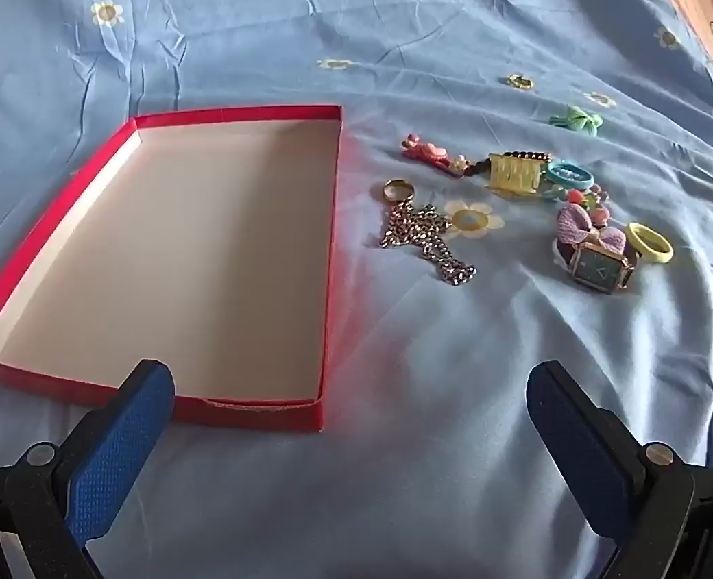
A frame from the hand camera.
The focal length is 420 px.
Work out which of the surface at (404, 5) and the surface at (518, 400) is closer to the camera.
surface at (518, 400)
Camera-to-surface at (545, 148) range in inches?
13.2
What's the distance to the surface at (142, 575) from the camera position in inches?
5.1
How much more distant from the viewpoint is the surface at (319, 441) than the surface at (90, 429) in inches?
4.0
